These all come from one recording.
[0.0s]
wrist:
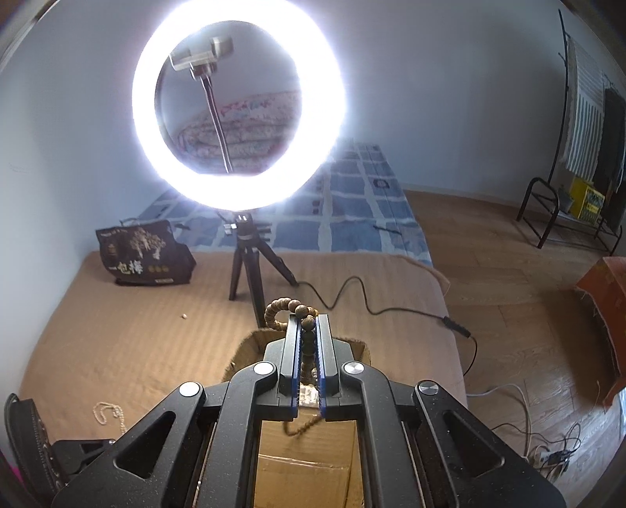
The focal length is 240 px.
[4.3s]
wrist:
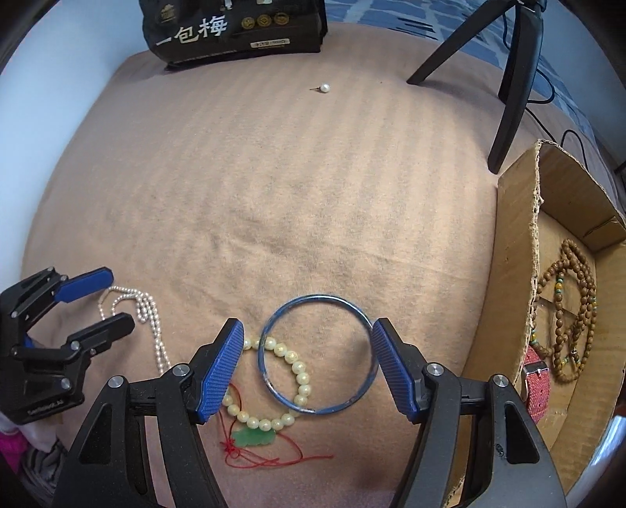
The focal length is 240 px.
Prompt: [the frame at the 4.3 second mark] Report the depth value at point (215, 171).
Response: around 168 mm

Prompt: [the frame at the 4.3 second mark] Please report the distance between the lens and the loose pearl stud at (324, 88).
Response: around 174 mm

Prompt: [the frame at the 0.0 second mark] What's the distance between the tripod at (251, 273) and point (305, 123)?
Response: around 218 mm

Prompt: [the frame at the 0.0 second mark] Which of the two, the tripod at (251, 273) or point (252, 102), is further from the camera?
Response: point (252, 102)

